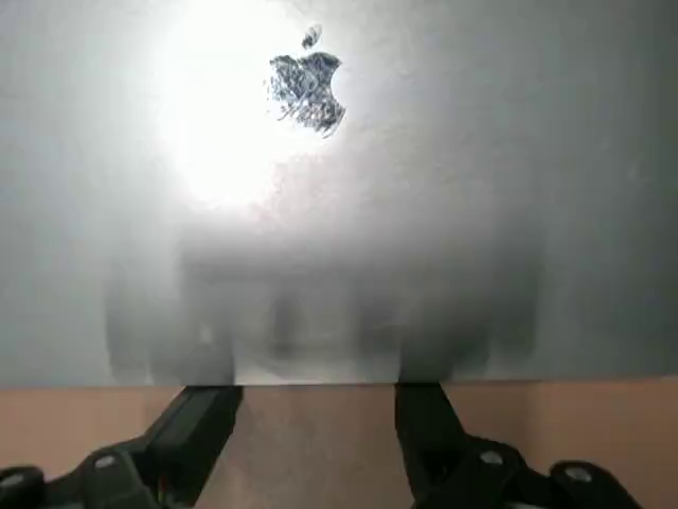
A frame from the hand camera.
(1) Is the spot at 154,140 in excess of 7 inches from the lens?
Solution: nope
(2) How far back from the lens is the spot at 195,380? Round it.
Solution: 5 inches
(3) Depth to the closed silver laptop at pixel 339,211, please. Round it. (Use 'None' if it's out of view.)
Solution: 5 inches
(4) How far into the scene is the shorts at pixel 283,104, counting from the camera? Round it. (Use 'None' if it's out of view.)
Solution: None
